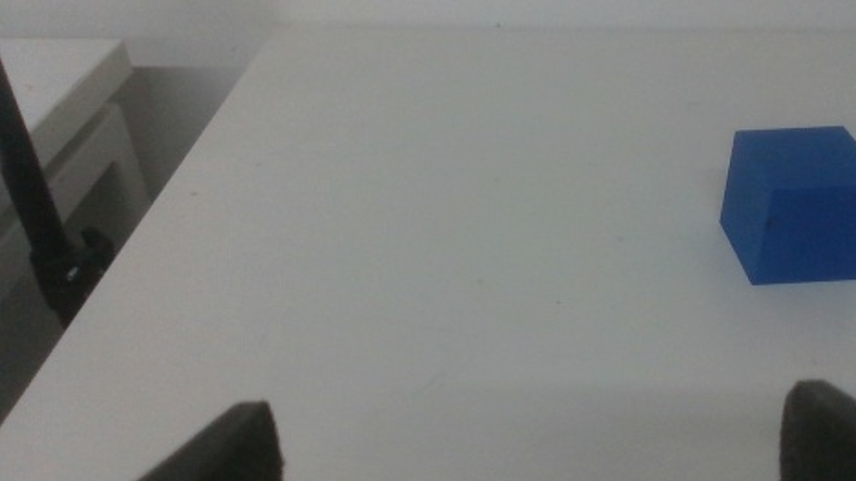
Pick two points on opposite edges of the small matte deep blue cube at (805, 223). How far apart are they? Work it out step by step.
Real size ≈ 6.9 cm
Endpoints: (805, 128), (805, 282)
Size in pixels = 282 − 128 = 154 px
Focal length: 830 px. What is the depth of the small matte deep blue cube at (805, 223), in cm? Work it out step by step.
Distance = focal length × real size / size in pixels = 830 × 6.9 / 154 = 37.2 cm
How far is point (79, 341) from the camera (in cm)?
34.3
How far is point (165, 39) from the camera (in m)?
0.64
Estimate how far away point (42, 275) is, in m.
0.48
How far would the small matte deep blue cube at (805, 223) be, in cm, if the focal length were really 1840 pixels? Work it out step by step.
Distance = focal length × real size / size in pixels = 1840 × 6.9 / 154 = 82.4 cm
